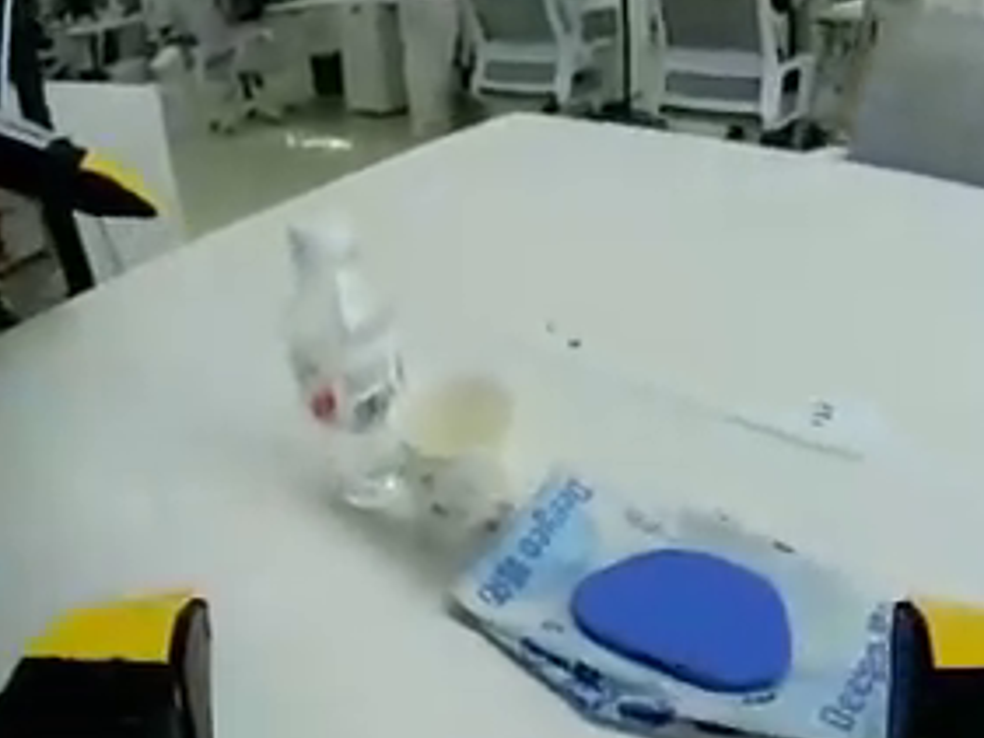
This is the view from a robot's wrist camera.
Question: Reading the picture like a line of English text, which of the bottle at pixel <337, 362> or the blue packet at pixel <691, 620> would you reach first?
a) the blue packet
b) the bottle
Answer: b)

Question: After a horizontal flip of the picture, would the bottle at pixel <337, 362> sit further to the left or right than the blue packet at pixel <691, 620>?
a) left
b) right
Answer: b)

